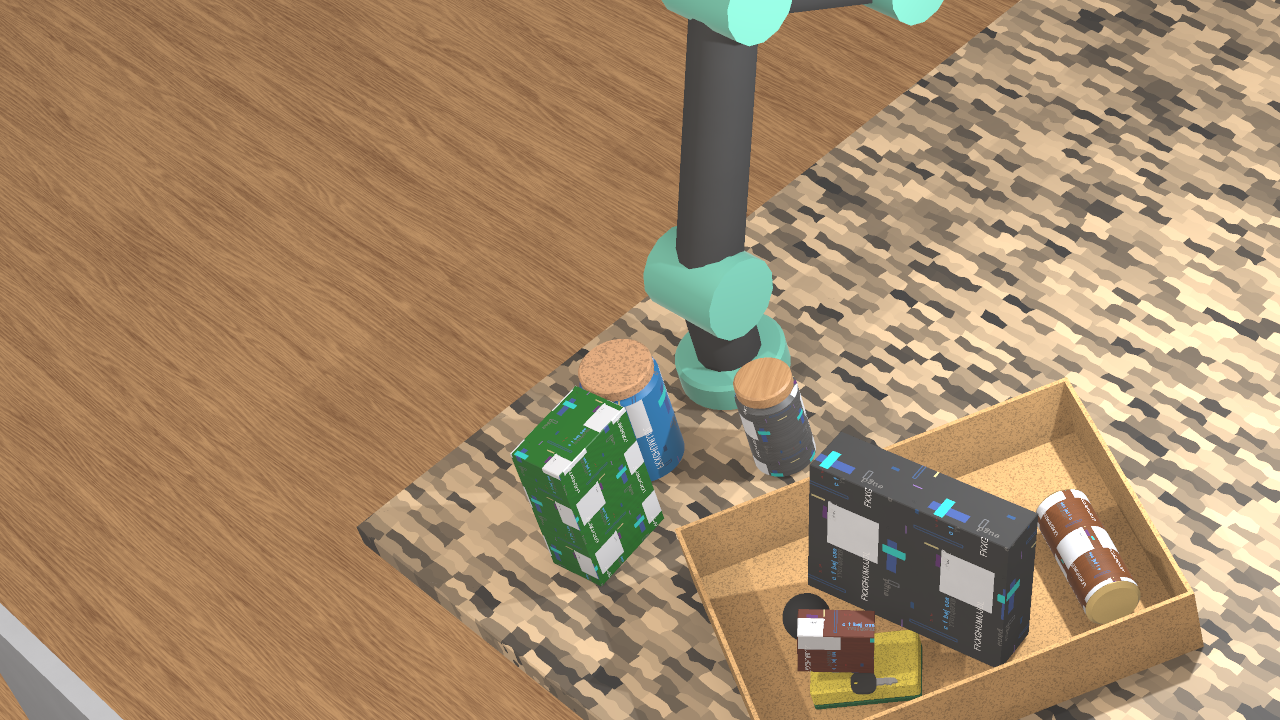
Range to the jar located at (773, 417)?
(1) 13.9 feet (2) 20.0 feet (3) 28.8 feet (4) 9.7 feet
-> 4
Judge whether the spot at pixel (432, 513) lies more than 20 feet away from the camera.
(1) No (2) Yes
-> 1
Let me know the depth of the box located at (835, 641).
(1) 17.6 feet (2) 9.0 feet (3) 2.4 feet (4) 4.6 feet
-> 2
